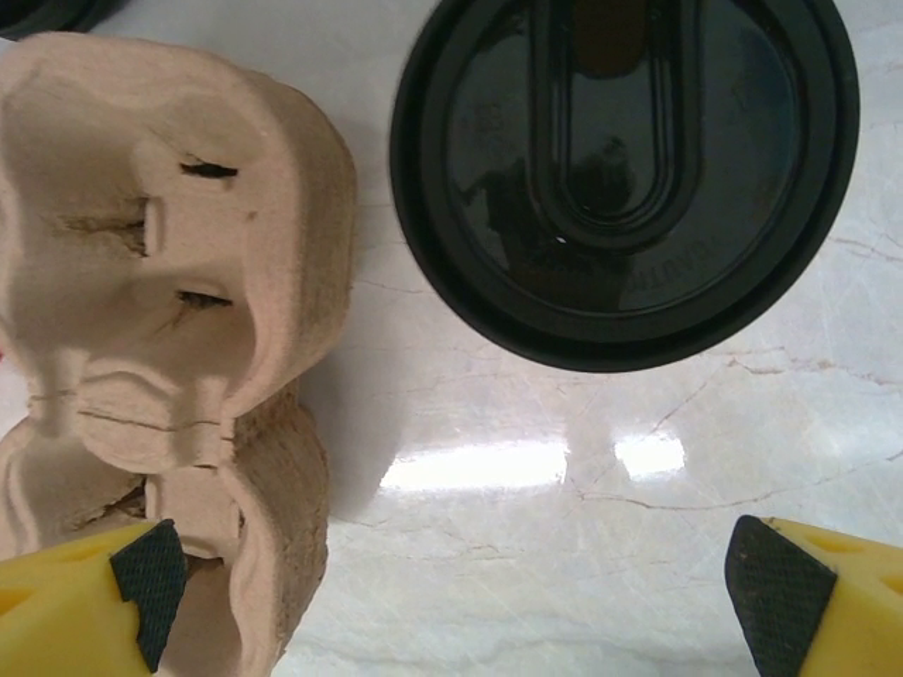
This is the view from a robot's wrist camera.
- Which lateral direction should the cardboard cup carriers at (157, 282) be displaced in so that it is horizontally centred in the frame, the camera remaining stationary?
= right
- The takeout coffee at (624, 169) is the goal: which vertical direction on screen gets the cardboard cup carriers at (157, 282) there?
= up
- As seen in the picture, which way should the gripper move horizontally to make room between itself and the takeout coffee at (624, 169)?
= left
